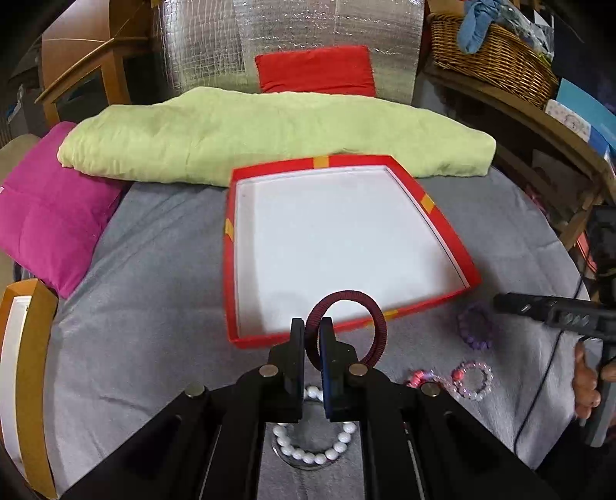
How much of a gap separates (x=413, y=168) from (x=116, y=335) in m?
0.519

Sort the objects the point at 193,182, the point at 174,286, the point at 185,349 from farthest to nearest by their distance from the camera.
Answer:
1. the point at 193,182
2. the point at 174,286
3. the point at 185,349

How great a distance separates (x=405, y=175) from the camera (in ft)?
1.085

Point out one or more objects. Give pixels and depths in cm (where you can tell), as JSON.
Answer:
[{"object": "magenta pillow", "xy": [50, 215]}, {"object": "white floor", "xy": [347, 246], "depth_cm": 27.2}, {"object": "wicker basket", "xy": [493, 54]}, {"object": "clear round stand", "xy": [312, 446]}, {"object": "red cushion", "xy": [316, 69], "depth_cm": 60.5}, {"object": "dark maroon ribbed ring bangle", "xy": [347, 327]}]

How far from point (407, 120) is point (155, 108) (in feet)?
1.672

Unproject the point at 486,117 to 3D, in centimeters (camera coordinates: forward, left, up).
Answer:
(64.6, -76.9, 63.1)

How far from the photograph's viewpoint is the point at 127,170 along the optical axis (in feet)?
0.889

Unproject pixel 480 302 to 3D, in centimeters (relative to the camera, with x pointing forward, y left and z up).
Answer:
(22.6, -20.7, -4.6)

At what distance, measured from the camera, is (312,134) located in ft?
1.117

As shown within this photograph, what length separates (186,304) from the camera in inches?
9.09

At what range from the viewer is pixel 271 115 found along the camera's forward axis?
33.6 centimetres

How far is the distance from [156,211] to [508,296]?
1.578 feet

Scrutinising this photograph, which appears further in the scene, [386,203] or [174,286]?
[386,203]

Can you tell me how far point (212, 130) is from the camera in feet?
0.998

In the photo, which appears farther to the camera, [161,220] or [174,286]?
[161,220]

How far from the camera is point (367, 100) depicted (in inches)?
16.23

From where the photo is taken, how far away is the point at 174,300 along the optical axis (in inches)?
9.14

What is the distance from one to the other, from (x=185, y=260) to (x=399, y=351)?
0.859ft
